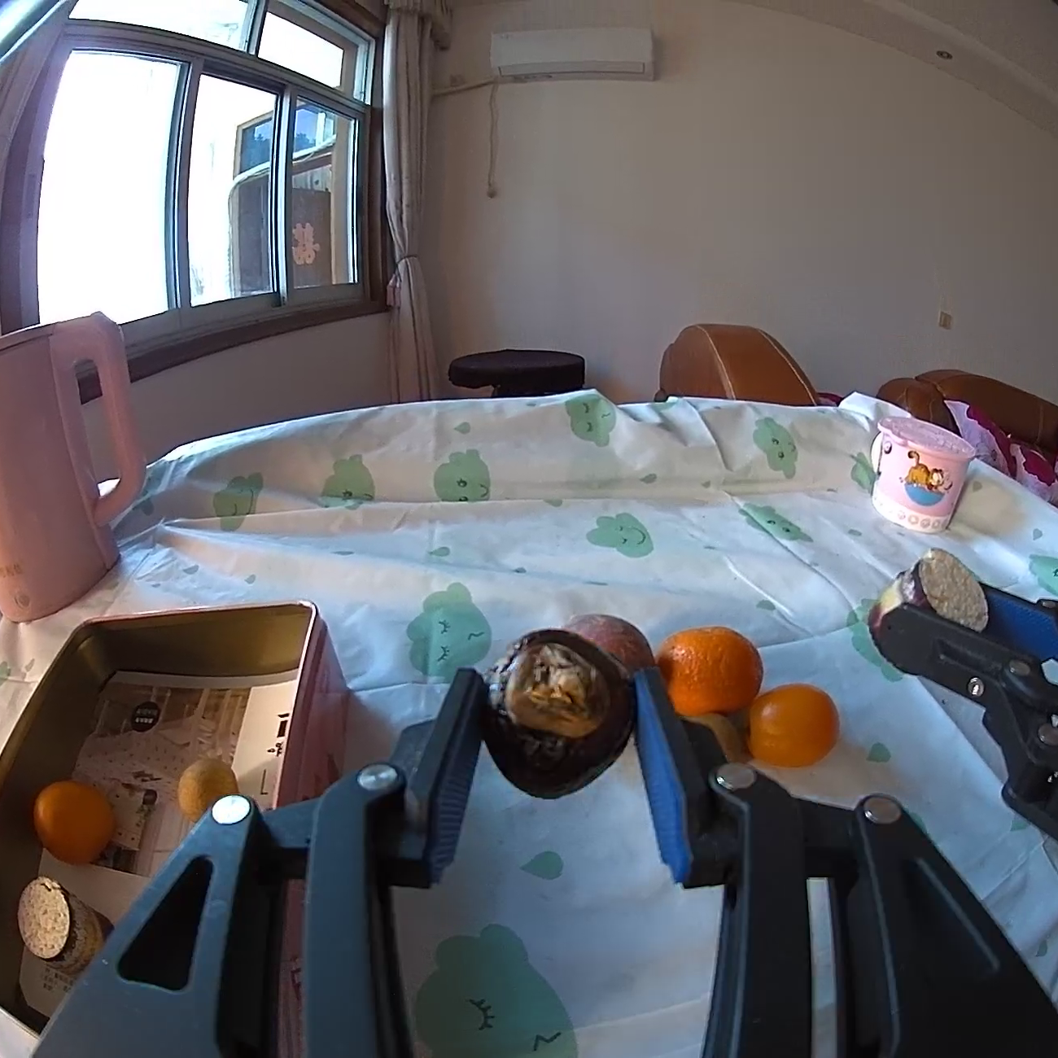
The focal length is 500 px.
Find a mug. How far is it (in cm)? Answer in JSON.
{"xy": [920, 461], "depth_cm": 33.7}
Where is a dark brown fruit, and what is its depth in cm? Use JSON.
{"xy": [559, 718], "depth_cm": 10.2}
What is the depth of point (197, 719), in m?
0.180
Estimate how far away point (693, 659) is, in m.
0.186
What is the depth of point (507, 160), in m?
1.874
